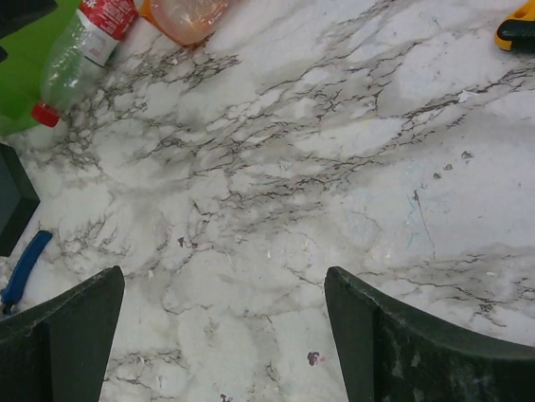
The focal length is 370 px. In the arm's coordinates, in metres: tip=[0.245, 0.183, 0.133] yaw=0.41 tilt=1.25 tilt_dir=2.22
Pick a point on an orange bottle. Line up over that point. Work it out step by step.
Orange bottle: at (188, 21)
Going straight down, the gripper lands at: (334, 301)
Error right in the image: about -0.100 m
Error up in the image: about 0.261 m
Image right, in the arm's axes = (cos(yaw), sin(yaw)) = (cos(0.41), sin(0.41)) = (0.917, 0.399)
Image up, in the arm's axes = (-sin(yaw), cos(yaw)) = (-0.399, 0.917)
Move = error right * image right + error up * image up = -0.100 * (0.917, 0.399) + 0.261 * (-0.399, 0.917) = (-0.196, 0.199) m
Goal = tip + move = (0.245, 0.183) + (-0.196, 0.199) = (0.049, 0.382) m
Length of the move = sqrt((-0.196)^2 + 0.199^2) = 0.279 m
Lined up to begin with (within 0.02 m)? 0.279 >= 0.02, so no
